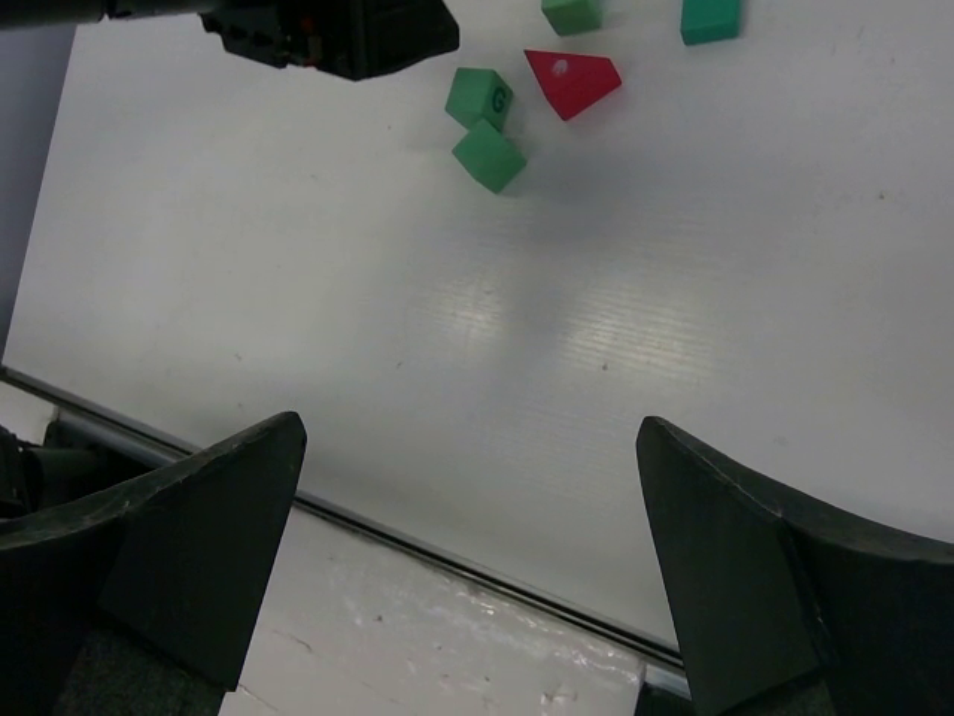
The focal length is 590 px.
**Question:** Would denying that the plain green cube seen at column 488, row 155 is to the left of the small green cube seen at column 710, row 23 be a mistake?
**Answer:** yes

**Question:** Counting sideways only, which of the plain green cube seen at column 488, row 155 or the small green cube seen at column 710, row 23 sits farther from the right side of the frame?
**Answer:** the plain green cube

